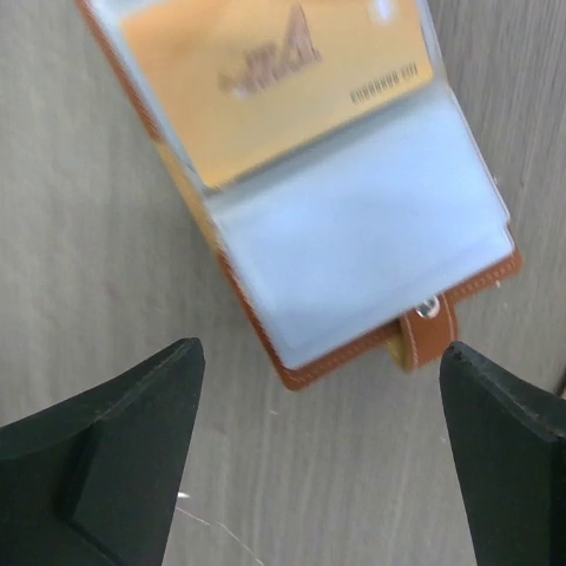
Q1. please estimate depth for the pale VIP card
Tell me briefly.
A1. Roughly 15.5 centimeters from the viewpoint.

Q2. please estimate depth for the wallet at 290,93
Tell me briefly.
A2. Roughly 16.0 centimeters from the viewpoint.

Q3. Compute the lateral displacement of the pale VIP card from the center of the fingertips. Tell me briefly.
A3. 1.6 centimeters left, approximately.

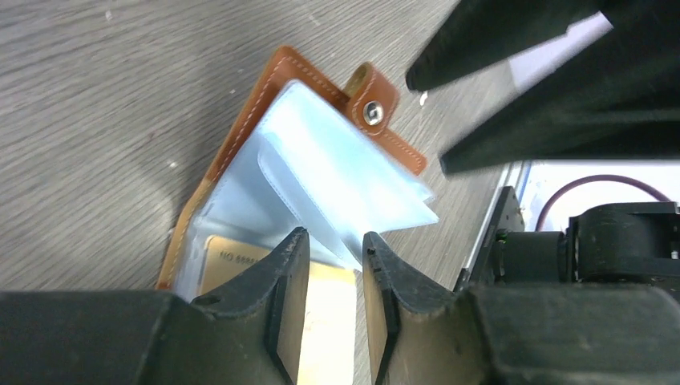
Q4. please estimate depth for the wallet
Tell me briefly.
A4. Roughly 12.5 centimeters from the viewpoint.

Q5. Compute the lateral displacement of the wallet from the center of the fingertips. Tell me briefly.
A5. 1.5 centimeters left, approximately.

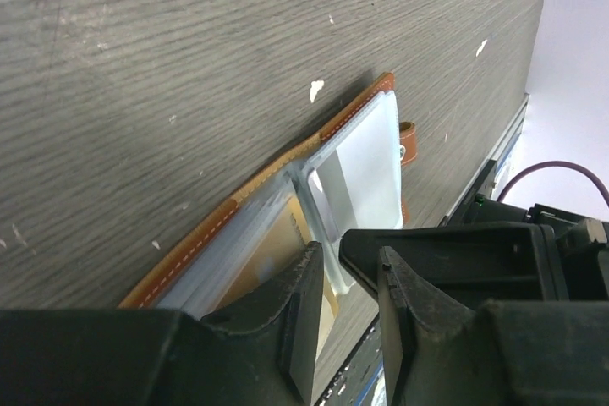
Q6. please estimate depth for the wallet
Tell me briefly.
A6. Roughly 14.9 centimeters from the viewpoint.

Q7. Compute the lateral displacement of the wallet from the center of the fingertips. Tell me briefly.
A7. 0.9 centimeters left, approximately.

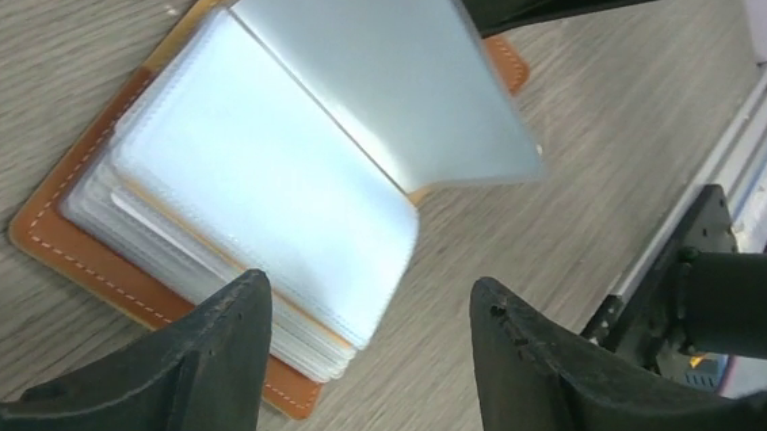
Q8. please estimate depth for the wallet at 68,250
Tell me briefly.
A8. Roughly 14.2 centimeters from the viewpoint.

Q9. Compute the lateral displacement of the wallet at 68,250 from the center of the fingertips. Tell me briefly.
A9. 7.3 centimeters left, approximately.

